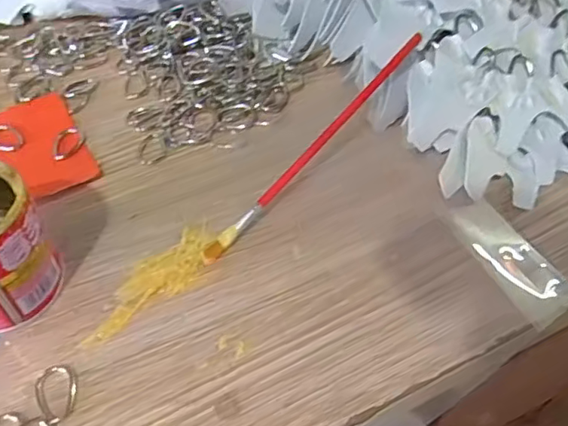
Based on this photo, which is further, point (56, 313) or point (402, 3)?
point (402, 3)

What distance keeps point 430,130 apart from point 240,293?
0.153 meters

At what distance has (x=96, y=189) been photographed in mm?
359

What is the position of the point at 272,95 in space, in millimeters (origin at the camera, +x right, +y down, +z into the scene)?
(-9, -86, 412)

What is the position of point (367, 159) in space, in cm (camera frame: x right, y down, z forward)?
(5.5, -3.5, 37.0)

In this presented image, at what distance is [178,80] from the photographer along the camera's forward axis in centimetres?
42.2

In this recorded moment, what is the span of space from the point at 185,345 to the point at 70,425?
2.56 inches

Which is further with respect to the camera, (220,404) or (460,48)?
(460,48)

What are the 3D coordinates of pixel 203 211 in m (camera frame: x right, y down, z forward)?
(-0.050, -0.001, 0.347)

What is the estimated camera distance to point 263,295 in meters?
0.314

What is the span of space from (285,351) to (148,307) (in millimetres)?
79

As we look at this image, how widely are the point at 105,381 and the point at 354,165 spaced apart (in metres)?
0.199

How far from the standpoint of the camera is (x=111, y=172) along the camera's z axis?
14.53 inches

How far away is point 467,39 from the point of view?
358mm

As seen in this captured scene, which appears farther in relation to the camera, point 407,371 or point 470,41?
point 470,41

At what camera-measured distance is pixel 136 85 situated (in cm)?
42.2

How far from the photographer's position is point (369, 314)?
30.5 centimetres

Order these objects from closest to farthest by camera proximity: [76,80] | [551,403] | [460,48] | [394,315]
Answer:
[394,315] → [460,48] → [76,80] → [551,403]

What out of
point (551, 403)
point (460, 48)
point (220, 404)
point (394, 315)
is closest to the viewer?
point (220, 404)

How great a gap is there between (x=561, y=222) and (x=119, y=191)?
11.02 inches

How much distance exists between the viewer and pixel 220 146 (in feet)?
1.273

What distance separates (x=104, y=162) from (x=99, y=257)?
7.7 cm

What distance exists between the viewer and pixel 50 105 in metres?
0.409
